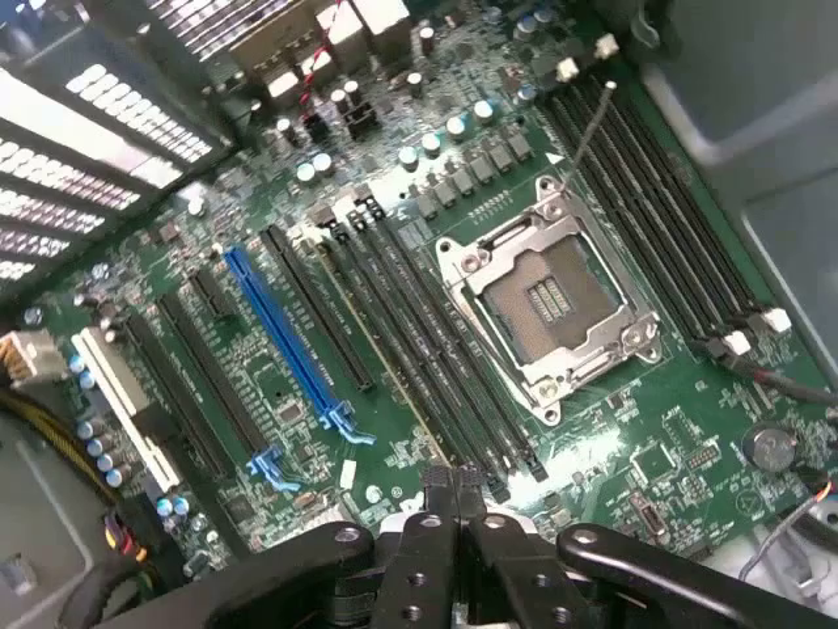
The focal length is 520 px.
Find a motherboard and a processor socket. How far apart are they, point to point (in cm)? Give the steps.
Motherboard: at (409, 282), depth ≈ 24.9 cm
Processor socket: at (545, 291), depth ≈ 24.5 cm
Offset in the image plane ≈ 6.5 cm
Depth offset = 24.9 − 24.5 = 0.4 cm
Total distance = √(offset in the image plane² + depth offset²) = √(6.5² + 0.4²) = 6.5 cm
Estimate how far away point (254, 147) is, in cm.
25.3
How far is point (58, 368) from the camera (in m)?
0.251
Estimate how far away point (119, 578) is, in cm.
19.9
